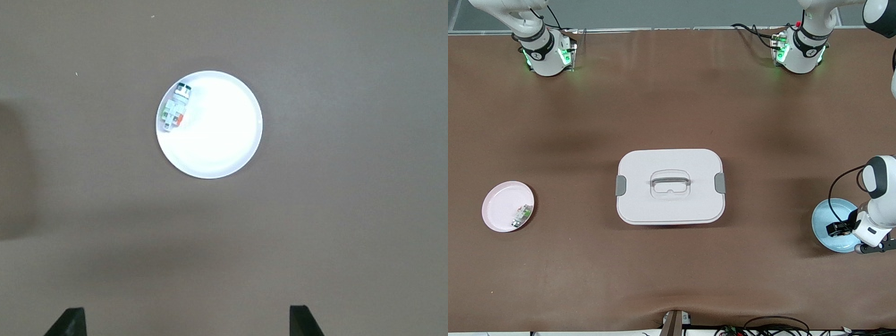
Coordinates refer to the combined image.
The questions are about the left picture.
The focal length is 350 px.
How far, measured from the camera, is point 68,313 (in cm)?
14.5

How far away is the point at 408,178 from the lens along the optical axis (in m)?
0.628

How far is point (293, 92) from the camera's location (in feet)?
2.022

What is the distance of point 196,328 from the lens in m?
0.641

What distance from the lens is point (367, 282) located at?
0.640 metres

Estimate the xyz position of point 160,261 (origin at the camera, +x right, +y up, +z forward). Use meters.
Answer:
(-0.119, -0.175, 0.633)

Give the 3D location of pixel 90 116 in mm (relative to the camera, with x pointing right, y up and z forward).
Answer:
(-239, 92, 614)

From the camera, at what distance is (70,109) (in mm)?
613

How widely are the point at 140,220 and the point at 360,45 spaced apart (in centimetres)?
49.4

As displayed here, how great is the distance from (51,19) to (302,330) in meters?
0.663

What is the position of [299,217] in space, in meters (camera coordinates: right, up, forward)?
(0.136, -0.091, 0.630)

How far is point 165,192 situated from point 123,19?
0.310 meters

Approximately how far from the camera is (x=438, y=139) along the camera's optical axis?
2.049 feet

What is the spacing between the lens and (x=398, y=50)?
0.614 metres

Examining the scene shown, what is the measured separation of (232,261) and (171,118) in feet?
0.922

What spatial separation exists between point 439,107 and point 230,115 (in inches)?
14.33

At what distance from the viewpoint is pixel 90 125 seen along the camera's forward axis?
24.23 inches

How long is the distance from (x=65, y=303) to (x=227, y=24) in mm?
594
